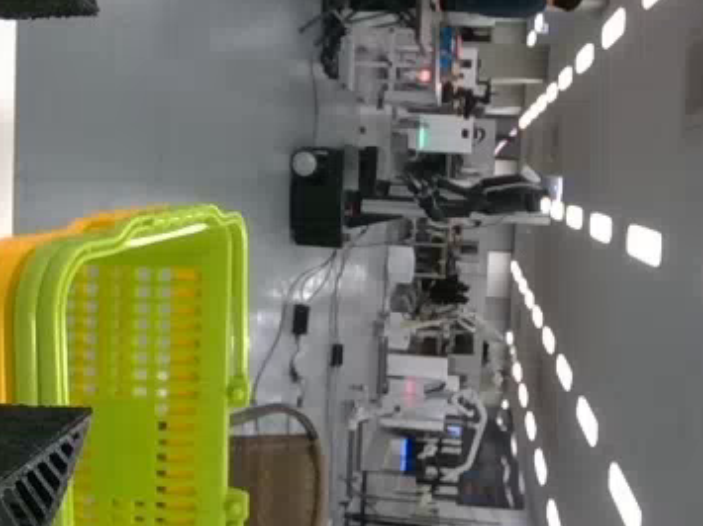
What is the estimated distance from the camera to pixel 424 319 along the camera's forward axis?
28.512ft

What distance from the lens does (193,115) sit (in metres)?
3.010

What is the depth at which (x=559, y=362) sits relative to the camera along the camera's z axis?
8901mm

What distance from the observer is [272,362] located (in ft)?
14.654

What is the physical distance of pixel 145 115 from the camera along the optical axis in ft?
8.467

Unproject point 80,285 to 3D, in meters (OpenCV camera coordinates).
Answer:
(-0.194, 0.016, 0.562)

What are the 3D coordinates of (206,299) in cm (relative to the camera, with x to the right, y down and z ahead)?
(-10.2, 2.5, 55.8)

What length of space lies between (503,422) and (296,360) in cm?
470.7

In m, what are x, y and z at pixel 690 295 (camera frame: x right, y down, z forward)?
(2.347, 0.224, 5.357)

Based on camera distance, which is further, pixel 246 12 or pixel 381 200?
pixel 381 200

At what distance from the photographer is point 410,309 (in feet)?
28.893

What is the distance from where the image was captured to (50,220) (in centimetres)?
204.6

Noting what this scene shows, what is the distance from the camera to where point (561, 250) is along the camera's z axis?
9.173m

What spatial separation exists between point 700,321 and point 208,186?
3.534 m

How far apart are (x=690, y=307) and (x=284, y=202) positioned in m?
2.930

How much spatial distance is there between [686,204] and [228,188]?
3571 mm

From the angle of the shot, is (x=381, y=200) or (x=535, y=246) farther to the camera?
(x=535, y=246)

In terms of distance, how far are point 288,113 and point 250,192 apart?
79.6 centimetres

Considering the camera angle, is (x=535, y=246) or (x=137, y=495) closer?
(x=137, y=495)

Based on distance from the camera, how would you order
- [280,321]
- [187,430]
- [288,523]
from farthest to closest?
[280,321] → [288,523] → [187,430]

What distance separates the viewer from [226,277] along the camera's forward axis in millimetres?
554

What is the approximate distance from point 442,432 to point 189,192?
5.871 metres

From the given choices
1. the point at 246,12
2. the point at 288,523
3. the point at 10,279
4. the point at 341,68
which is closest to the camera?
the point at 10,279
